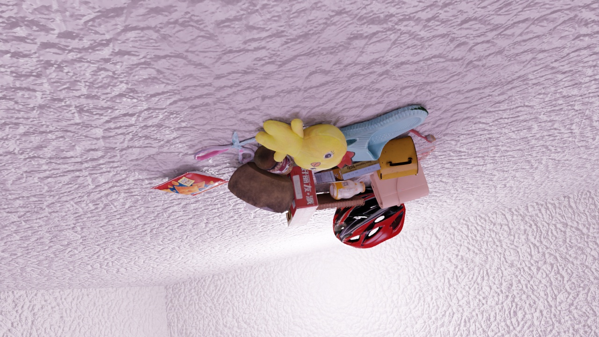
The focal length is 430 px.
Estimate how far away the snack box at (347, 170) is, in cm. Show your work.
Edges: (315, 180), (379, 164)
True size ≈ 17.0 cm
Apparent size = √((379 − 315)² + (180 − 164)²) = 66 px
Depth = focal length × true size / apparent size = 430 × 17.0 / 66 = 110.8 cm
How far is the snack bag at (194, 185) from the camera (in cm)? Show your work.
Edges: (152, 188), (227, 181)
True size ≈ 18.6 cm
Apparent size = √((227 − 152)² + (188 − 181)²) = 75 px
Depth = focal length × true size / apparent size = 430 × 18.6 / 75 = 106.6 cm
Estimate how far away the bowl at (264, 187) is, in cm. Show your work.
Edges: (231, 176), (292, 200)
True size ≈ 16.0 cm
Apparent size = √((292 − 231)² + (200 − 176)²) = 66 px
Depth = focal length × true size / apparent size = 430 × 16.0 / 66 = 104.2 cm
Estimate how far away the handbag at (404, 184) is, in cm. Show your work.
Edges: (374, 192), (425, 178)
True size ≈ 15.3 cm
Apparent size = √((425 − 374)² + (192 − 178)²) = 53 px
Depth = focal length × true size / apparent size = 430 × 15.3 / 53 = 124.1 cm
